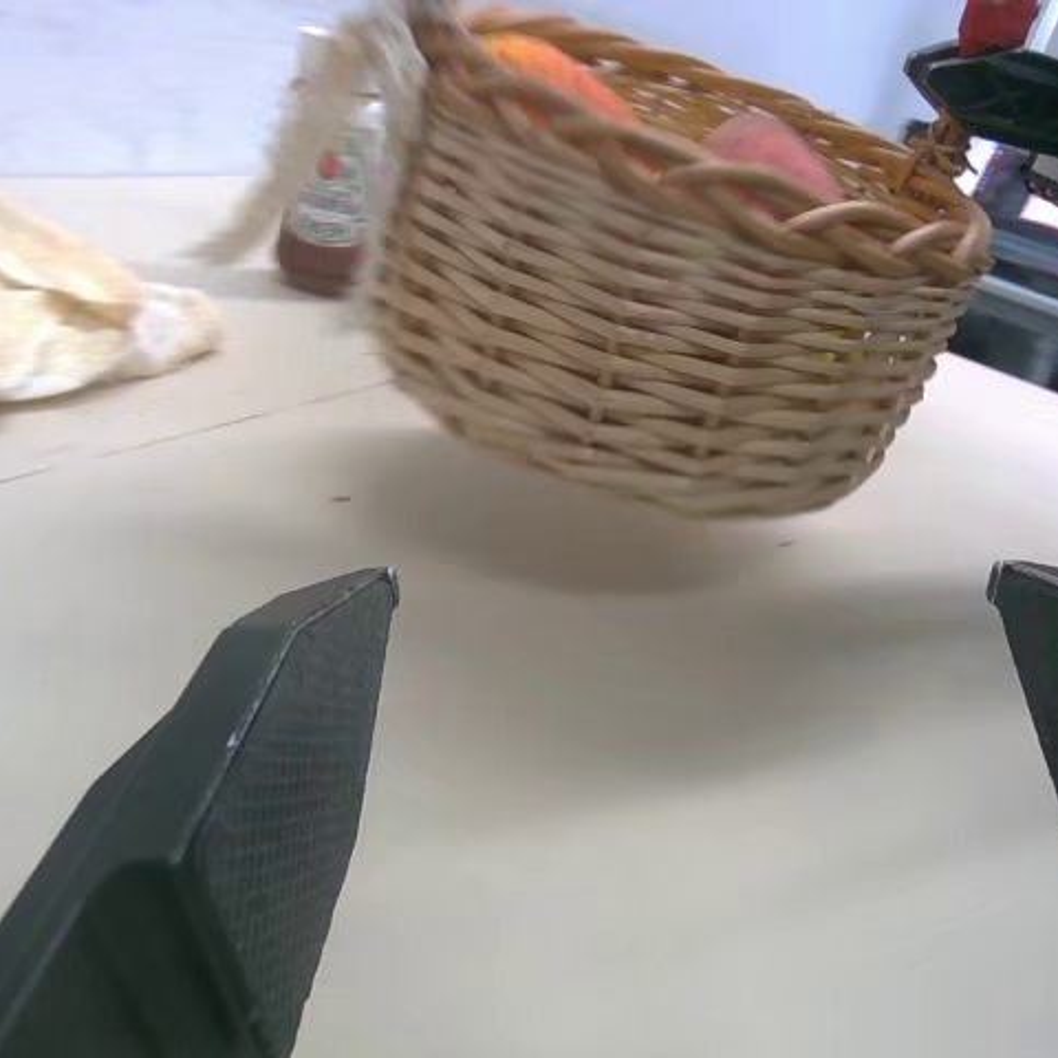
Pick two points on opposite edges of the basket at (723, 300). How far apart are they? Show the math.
True size ~ 16.9 cm
Edges: (395, 191), (932, 370)
Apparent size = sqrt((932 - 395)**2 + (370 - 191)**2) = 566 px
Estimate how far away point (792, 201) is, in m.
0.211
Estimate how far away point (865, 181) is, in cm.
33.3
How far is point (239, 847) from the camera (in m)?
0.061
